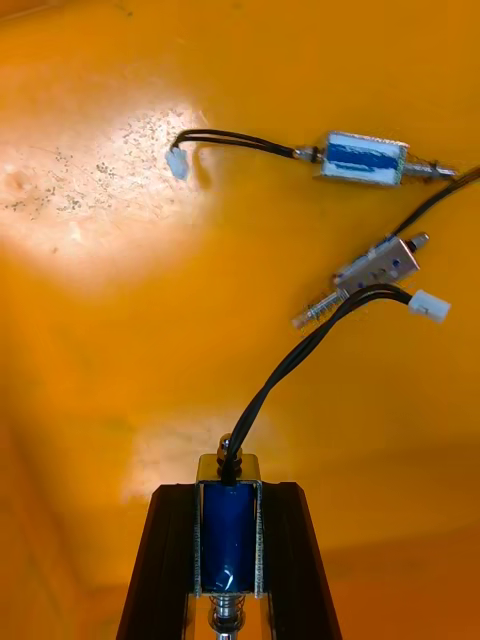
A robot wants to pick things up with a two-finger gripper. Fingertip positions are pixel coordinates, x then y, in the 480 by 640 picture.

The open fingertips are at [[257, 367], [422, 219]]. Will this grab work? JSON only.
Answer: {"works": true}

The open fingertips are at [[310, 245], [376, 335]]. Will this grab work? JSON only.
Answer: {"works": true}

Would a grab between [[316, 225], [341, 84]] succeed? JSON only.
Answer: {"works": true}

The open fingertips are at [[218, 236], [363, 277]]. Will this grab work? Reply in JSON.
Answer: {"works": false, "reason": "misses"}

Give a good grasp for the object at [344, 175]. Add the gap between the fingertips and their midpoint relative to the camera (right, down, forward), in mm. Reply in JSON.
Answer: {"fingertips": [[328, 209], [349, 105]], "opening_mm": 38, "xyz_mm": [41, -58, 150]}

